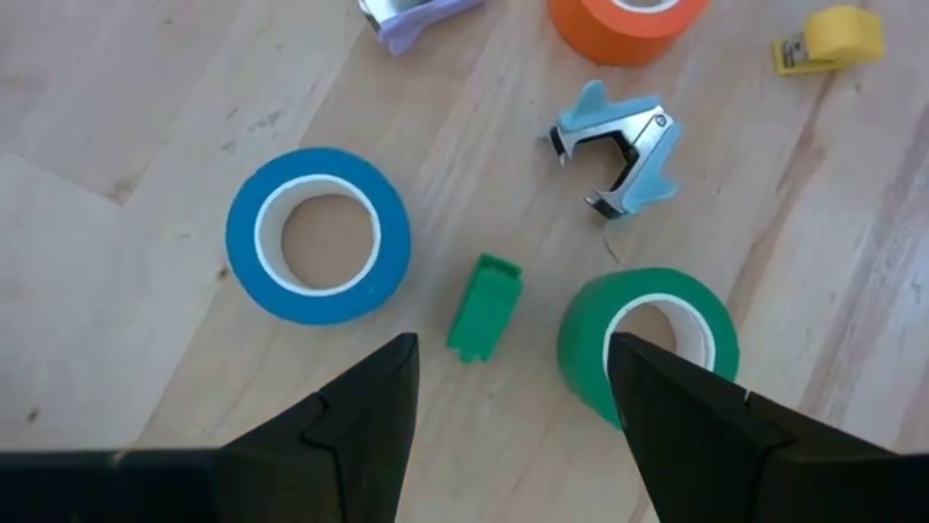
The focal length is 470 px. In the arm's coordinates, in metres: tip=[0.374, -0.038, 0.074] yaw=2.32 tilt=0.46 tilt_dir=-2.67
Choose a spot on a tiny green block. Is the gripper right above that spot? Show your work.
Tiny green block: pixel (484, 307)
Where the gripper would land: (474, 334)
Offset right in the picture ≈ 0.004 m
Offset up in the picture ≈ 0.010 m
Picture right, in the arm's axes = (cos(yaw), sin(yaw)) = (cos(2.32), sin(2.32)) = (-0.681, 0.732)
Picture up, in the arm's axes = (-sin(yaw), cos(yaw)) = (-0.732, -0.681)
Move = offset right · picture right + offset up · picture up = 0.004 · (-0.681, 0.732) + 0.010 · (-0.732, -0.681) = (-0.010, -0.004) m
Goal = tip + move = (0.374, -0.038) + (-0.010, -0.004) = (0.364, -0.042) m
Length of the move = √((-0.010)² + (-0.004)²) = 0.011 m
Lined up (within 0.02 m)? 0.011 < 0.02, so yes
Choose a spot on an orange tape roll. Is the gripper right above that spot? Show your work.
Orange tape roll: pixel (626, 22)
Where the gripper would land: (474, 334)
Offset right in the picture ≈ 0.057 m
Offset up in the picture ≈ 0.117 m
Picture right, in the arm's axes = (cos(yaw), sin(yaw)) = (cos(2.32), sin(2.32)) = (-0.681, 0.732)
Picture up, in the arm's axes = (-sin(yaw), cos(yaw)) = (-0.732, -0.681)
Move = offset right · picture right + offset up · picture up = 0.057 · (-0.681, 0.732) + 0.117 · (-0.732, -0.681) = (-0.124, -0.038) m
Goal = tip + move = (0.374, -0.038) + (-0.124, -0.038) = (0.250, -0.076) m
Length of the move = √((-0.124)² + (-0.038)²) = 0.130 m
Lined up (within 0.02 m)? 0.130 ≥ 0.02, so no
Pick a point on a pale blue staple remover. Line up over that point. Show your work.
Pale blue staple remover: pixel (619, 143)
Where the gripper would land: (474, 334)
Offset right in the picture ≈ 0.059 m
Offset up in the picture ≈ 0.075 m
Picture right, in the arm's axes = (cos(yaw), sin(yaw)) = (cos(2.32), sin(2.32)) = (-0.681, 0.732)
Picture up, in the arm's axes = (-sin(yaw), cos(yaw)) = (-0.732, -0.681)
Move = offset right · picture right + offset up · picture up = 0.059 · (-0.681, 0.732) + 0.075 · (-0.732, -0.681) = (-0.095, -0.008) m
Goal = tip + move = (0.374, -0.038) + (-0.095, -0.008) = (0.279, -0.046) m
Length of the move = √((-0.095)² + (-0.008)²) = 0.095 m
Lined up before moving (within 0.02 m)? 0.095 ≥ 0.02, so no
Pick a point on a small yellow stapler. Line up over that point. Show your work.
Small yellow stapler: pixel (825, 35)
Where the gripper would land: (474, 334)
Offset right in the picture ≈ 0.144 m
Offset up in the picture ≈ 0.120 m
Picture right, in the arm's axes = (cos(yaw), sin(yaw)) = (cos(2.32), sin(2.32)) = (-0.681, 0.732)
Picture up, in the arm's axes = (-sin(yaw), cos(yaw)) = (-0.732, -0.681)
Move = offset right · picture right + offset up · picture up = 0.144 · (-0.681, 0.732) + 0.120 · (-0.732, -0.681) = (-0.186, 0.024) m
Goal = tip + move = (0.374, -0.038) + (-0.186, 0.024) = (0.188, -0.014) m
Length of the move = √((-0.186)² + 0.024²) = 0.188 m
Lined up before moving (within 0.02 m)? 0.188 ≥ 0.02, so no
